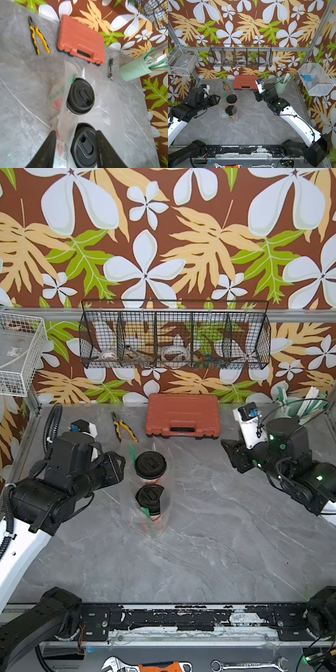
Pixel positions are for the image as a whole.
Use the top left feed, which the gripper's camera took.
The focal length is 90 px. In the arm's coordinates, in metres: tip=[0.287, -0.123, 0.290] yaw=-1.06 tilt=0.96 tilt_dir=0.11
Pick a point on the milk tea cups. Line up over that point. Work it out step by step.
Milk tea cups: pixel (85, 147)
Going straight down, the gripper lands at: (35, 128)
Offset right in the image: about 0.077 m
Offset up in the image: about -0.030 m
Image right, in the arm's axes = (cos(yaw), sin(yaw)) = (cos(-1.06), sin(-1.06)) = (0.489, -0.872)
Image up, in the arm's axes = (-sin(yaw), cos(yaw)) = (0.872, 0.489)
Move = offset right * image right + offset up * image up = 0.077 * (0.489, -0.872) + (-0.030) * (0.872, 0.489) = (0.011, -0.082) m
New position = tip + move = (0.287, -0.123) + (0.011, -0.082) = (0.298, -0.205) m
Length of the move = sqrt(0.011^2 + (-0.082)^2) = 0.083 m
Lined up before the move (within 0.02 m)? 0.083 >= 0.02, so no
